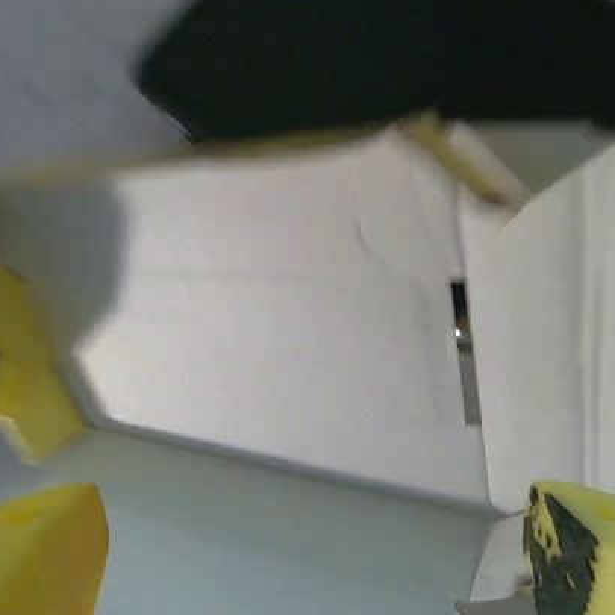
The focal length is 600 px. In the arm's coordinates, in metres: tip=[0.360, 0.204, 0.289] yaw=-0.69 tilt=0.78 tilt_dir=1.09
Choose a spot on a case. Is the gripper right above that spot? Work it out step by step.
Case: at (433, 31)
Going straight down, the gripper lands at: (403, 484)
Error right in the image: about 0.033 m
Error up in the image: about 0.253 m
Image right, in the arm's axes = (cos(yaw), sin(yaw)) = (cos(-0.69), sin(-0.69)) = (0.771, -0.637)
Image up, in the arm's axes = (-sin(yaw), cos(yaw)) = (0.637, 0.771)
Move = error right * image right + error up * image up = 0.033 * (0.771, -0.637) + 0.253 * (0.637, 0.771) = (0.187, 0.174) m
Target = tip + move = (0.360, 0.204) + (0.187, 0.174) = (0.547, 0.378) m
Distance to move = sqrt(0.187^2 + 0.174^2) = 0.255 m
Lined up (within 0.02 m)? 0.255 >= 0.02, so no
